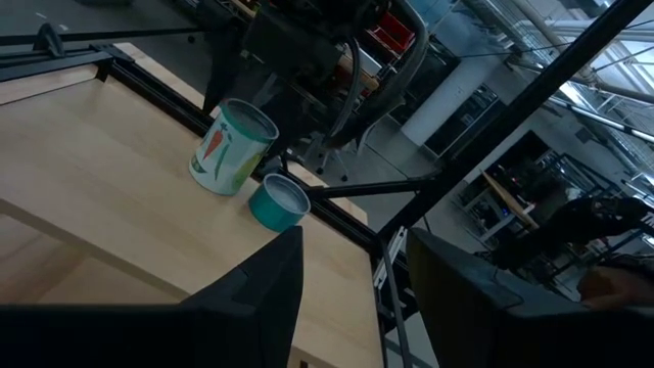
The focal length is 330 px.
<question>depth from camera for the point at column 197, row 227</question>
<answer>About 12.1 in</answer>
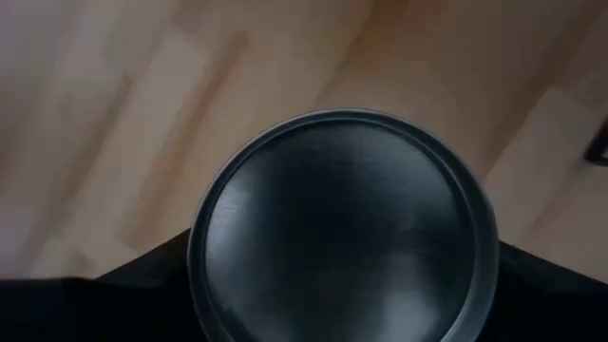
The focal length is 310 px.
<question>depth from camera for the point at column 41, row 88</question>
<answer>About 10.1 in</answer>
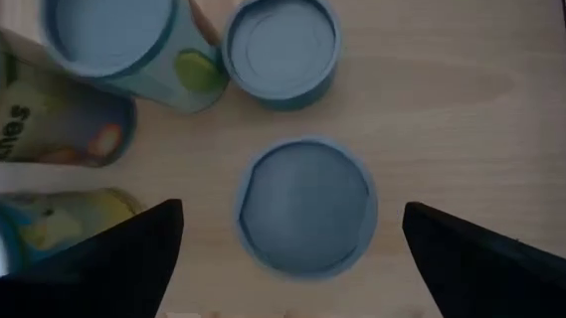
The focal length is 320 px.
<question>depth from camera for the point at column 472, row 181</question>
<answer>About 7.4 in</answer>
